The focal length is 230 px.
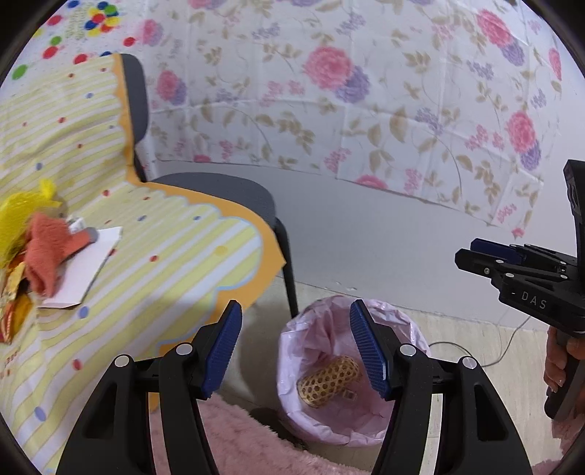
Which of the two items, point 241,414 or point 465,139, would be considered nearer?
point 241,414

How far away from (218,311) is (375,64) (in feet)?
1.714

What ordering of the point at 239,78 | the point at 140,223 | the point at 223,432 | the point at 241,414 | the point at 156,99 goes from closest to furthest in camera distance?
1. the point at 223,432
2. the point at 241,414
3. the point at 140,223
4. the point at 239,78
5. the point at 156,99

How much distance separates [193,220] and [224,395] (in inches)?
18.99

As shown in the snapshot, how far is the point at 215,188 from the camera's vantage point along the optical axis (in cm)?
32.0

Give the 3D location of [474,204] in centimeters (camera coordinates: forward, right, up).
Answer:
(42.8, 45.6, 11.3)

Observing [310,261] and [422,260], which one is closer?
[422,260]

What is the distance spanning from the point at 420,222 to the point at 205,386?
590mm

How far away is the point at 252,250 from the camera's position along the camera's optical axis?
9.55 inches

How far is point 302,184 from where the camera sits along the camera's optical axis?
0.569m

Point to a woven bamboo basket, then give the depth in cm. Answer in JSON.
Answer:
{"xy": [329, 380], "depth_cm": 44.1}

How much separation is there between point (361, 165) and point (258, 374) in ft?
1.962

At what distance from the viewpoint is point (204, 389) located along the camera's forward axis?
0.059 m

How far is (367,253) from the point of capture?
63.2 centimetres

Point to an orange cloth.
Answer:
[44, 244]

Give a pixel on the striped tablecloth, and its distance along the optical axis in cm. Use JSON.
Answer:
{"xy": [154, 263], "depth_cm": 20.0}

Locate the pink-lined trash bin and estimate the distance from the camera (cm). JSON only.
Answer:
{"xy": [364, 424], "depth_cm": 30.0}

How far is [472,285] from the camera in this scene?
0.560 m

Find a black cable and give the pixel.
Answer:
(502, 356)

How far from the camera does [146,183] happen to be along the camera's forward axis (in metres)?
0.384

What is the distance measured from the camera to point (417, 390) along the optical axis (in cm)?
5.1

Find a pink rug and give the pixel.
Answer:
(233, 442)

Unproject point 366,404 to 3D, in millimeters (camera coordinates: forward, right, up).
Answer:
(417, 168, -364)
